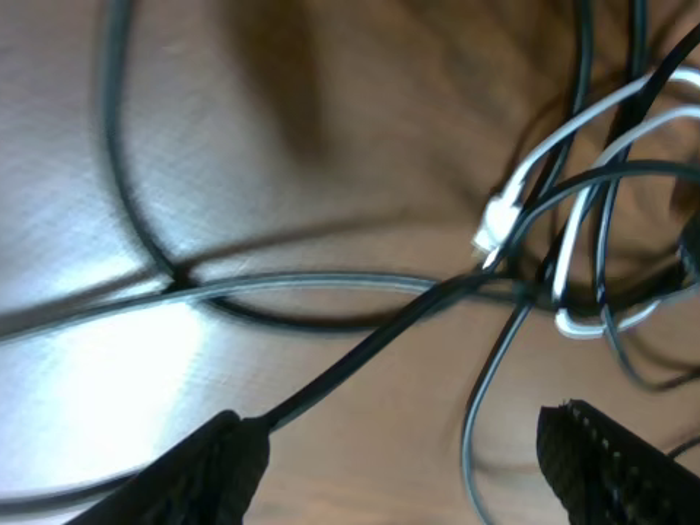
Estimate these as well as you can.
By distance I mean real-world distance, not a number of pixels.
The distance of the spot at pixel <24, 35> from the spot at pixel <569, 499> is about 15.1 cm.
Relative to the camera, the spot at pixel <569, 499> sits at a depth of 8.4 cm.
The vector from the spot at pixel <458, 51> to the spot at pixel <570, 477> has a length of 11.1 cm.
Of the spot at pixel <24, 35> and the spot at pixel <570, 477>, the one farther from the camera is the spot at pixel <24, 35>.
